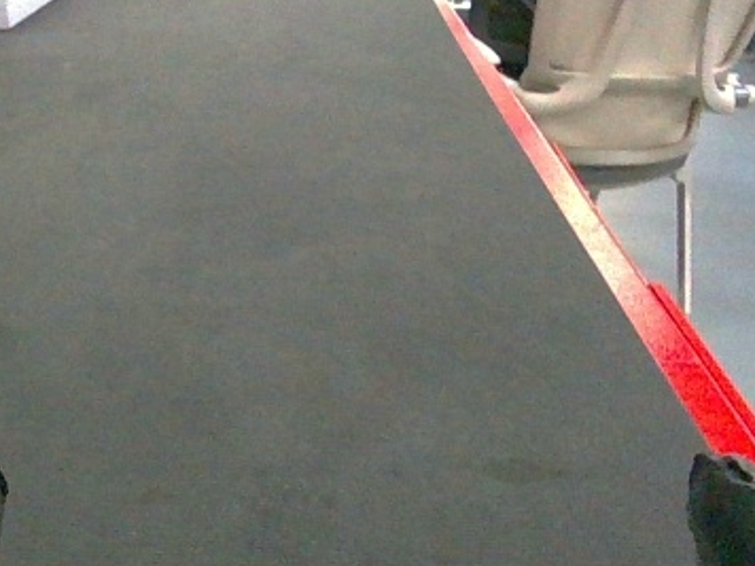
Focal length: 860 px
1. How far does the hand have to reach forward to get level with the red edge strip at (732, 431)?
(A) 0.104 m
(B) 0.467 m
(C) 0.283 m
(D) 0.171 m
C
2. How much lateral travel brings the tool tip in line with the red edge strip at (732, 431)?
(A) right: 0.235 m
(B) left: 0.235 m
A
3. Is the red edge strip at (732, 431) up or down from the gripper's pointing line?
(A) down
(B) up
A
